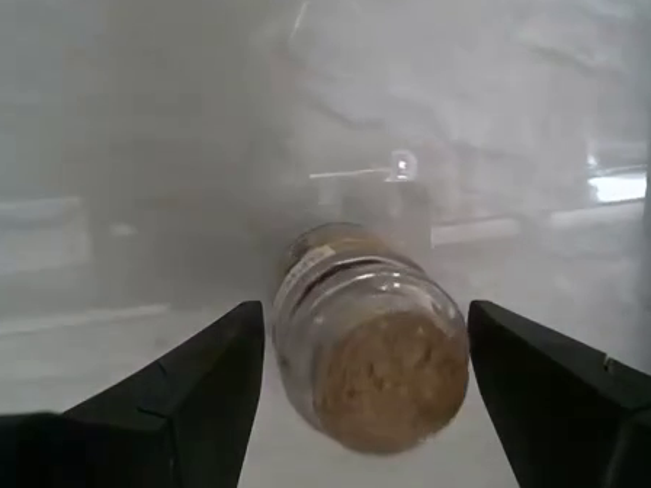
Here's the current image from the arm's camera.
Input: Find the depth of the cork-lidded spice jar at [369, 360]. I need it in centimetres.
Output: 9.0 cm
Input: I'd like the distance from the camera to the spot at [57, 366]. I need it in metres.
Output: 0.140 m
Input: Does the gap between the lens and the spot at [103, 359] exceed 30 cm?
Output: no
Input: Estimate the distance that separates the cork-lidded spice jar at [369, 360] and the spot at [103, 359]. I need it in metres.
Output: 0.092 m
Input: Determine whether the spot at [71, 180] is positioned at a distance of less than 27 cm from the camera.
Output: yes
